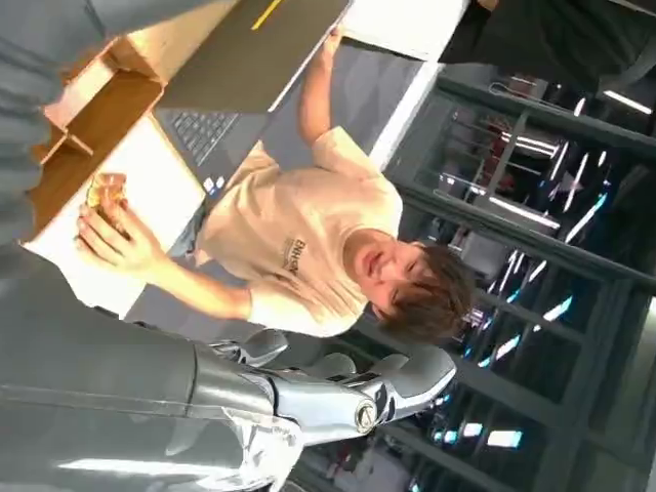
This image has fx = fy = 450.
Q: What's the range from the camera to the spot at pixel column 377, row 252? [centimeters]
A: Roughly 94.4cm.
Q: What's the range from the camera to the spot at pixel column 132, row 282? [centimeters]
A: Roughly 73.2cm.
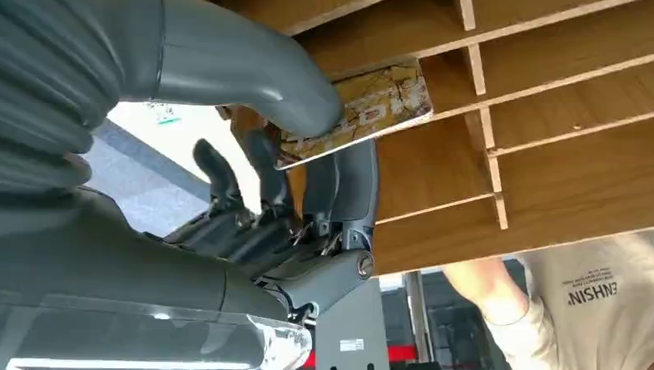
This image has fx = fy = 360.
Q: What's the range from the camera to the spot at pixel column 210, row 124? [centimeters]
A: Roughly 26.1cm.
Q: What's the range from the camera to the spot at pixel column 523, row 54? [centimeters]
A: Roughly 14.5cm.
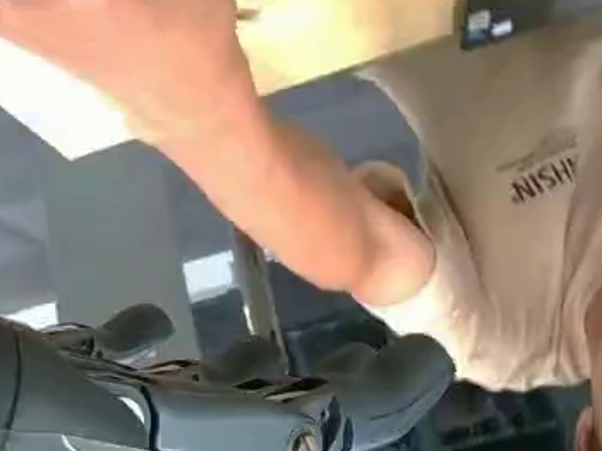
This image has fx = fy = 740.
Q: What's the range from the camera to the spot at pixel column 271, row 4? [centimeters]
A: Roughly 53.6cm.
Q: What's the range from the camera to the spot at pixel column 571, row 158? [centimeters]
A: Roughly 66.0cm.
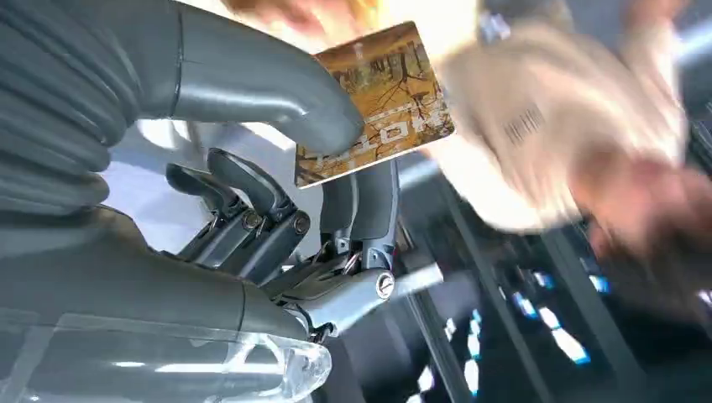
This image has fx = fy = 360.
Q: What's the range from the camera to the spot at pixel column 413, row 268? [centimeters]
A: Roughly 98.8cm.
